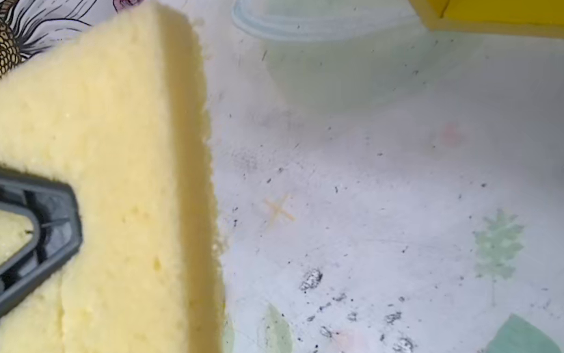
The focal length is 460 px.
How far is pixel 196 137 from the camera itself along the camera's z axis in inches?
3.94

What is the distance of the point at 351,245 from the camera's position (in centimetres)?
31.7

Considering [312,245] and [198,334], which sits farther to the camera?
[312,245]

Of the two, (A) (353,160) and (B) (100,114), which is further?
(A) (353,160)

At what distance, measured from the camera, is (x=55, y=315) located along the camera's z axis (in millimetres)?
105

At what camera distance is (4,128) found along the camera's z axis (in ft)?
0.380

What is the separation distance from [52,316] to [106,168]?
0.041 meters

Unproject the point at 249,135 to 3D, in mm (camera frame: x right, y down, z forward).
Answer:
(-31, -30, 396)

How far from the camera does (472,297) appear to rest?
273 millimetres

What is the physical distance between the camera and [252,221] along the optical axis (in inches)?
14.45

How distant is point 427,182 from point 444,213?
0.069 feet

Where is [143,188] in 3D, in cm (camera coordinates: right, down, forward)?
(-3.0, 0.2, 9.7)

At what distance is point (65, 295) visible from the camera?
0.104 meters

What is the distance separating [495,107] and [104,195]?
25.3 cm

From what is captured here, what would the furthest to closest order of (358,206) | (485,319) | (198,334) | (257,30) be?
1. (257,30)
2. (358,206)
3. (485,319)
4. (198,334)

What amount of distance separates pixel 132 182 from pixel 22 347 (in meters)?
0.058

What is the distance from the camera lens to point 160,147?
3.78 inches

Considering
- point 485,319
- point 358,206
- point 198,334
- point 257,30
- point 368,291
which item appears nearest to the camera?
point 198,334

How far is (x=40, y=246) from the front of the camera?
0.105 metres

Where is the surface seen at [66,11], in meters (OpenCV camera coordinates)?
(-0.262, -0.187, 0.541)

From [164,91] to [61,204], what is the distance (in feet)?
0.124

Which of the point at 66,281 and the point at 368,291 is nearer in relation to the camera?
the point at 66,281

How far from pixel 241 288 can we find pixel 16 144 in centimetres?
25.8
